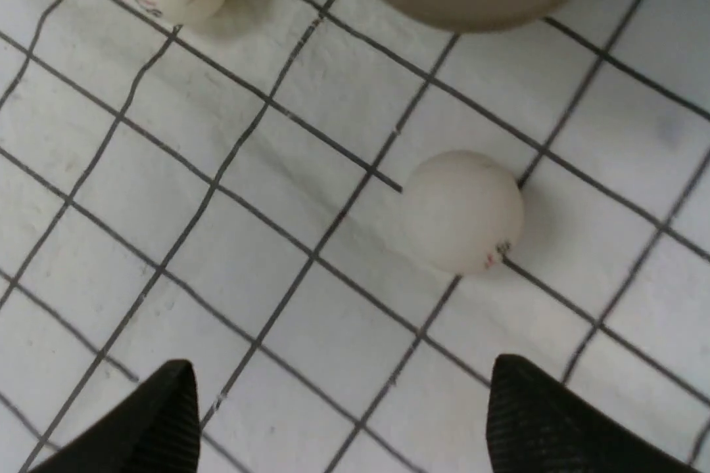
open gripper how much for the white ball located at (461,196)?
1.5 in
